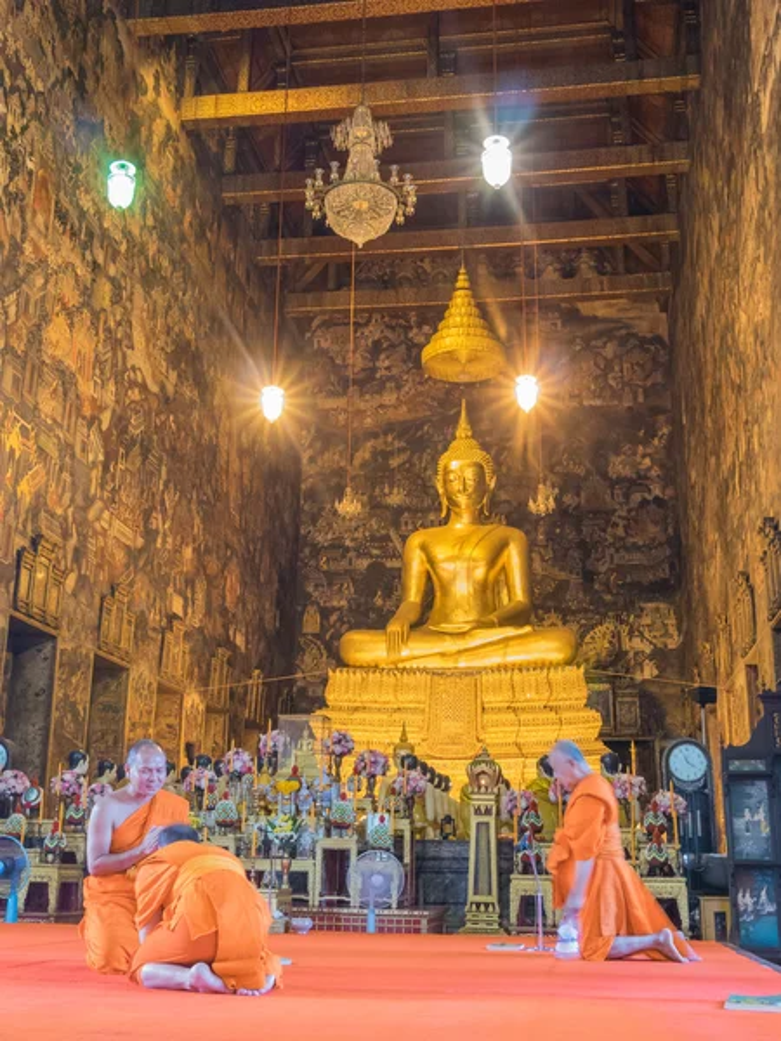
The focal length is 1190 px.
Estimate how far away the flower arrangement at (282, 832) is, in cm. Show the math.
Endpoints: (282, 813), (282, 857)
Real span ≈ 23.3 cm
Apparent span = 857 − 813 = 44 px
Distance = focal length × real span / apparent span = 1190 × 23.3 / 44 = 630.2 cm
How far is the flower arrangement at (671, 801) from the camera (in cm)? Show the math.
Endpoints: (650, 803), (687, 803)
Real span ≈ 19.2 cm
Apparent span = 687 − 650 = 37 px
Distance = focal length × real span / apparent span = 1190 × 19.2 / 37 = 617.5 cm
